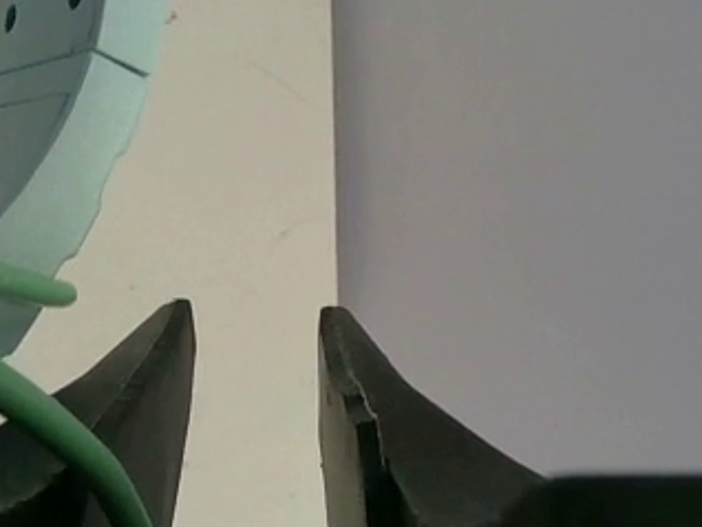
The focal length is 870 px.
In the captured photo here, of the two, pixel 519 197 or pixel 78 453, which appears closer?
pixel 78 453

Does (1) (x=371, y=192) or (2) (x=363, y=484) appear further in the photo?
(1) (x=371, y=192)

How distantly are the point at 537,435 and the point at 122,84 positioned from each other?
1.819 feet

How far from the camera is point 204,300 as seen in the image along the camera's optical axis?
0.52 m

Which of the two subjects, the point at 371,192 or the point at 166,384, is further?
the point at 371,192

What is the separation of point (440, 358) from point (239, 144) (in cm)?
22.3

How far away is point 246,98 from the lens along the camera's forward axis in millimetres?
531

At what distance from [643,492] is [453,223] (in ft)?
1.91

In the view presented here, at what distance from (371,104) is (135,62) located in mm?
536

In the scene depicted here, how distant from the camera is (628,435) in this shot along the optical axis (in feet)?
1.90

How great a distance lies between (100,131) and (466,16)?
0.51 meters

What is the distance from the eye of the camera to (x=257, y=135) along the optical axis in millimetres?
546

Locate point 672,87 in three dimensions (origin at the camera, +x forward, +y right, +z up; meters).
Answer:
(0.519, 0.189, 0.105)

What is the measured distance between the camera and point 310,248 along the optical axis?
0.61 m

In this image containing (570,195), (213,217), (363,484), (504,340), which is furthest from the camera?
(504,340)

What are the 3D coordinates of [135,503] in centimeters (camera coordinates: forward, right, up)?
(8.9, -2.2, -2.5)

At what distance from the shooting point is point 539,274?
0.59 metres

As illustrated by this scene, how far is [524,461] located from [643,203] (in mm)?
201

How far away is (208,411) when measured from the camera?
53.2 centimetres

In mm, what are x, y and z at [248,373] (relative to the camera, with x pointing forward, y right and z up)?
(563, -67, -71)

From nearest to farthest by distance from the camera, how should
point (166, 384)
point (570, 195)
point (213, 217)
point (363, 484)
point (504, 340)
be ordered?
point (363, 484)
point (166, 384)
point (213, 217)
point (570, 195)
point (504, 340)

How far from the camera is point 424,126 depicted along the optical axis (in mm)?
608

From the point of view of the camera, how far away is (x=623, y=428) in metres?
0.58
